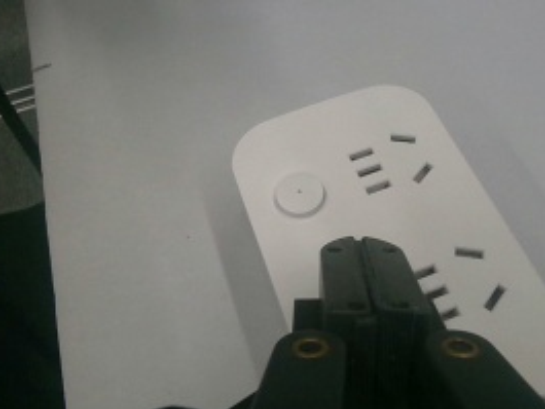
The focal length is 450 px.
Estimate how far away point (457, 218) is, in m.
0.128
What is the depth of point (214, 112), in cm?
19.1
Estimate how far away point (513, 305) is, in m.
0.116
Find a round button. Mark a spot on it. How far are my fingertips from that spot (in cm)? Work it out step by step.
Where the fingertips would meet: at (345, 272), depth ~ 11.2 cm
Round button: at (299, 192), depth ~ 13.3 cm
Forward = object depth - fingertip depth = 13.3 - 11.2 = 2.1 cm
Right of the fingertips ~ -1.2 cm
Down from the fingertips ~ -2.3 cm
Straight-line distance = sqrt(forward**2 + right**2 + down**2) = sqrt(2.1**2 + (-1.2)**2 + (-2.3)**2) = 3.3 cm
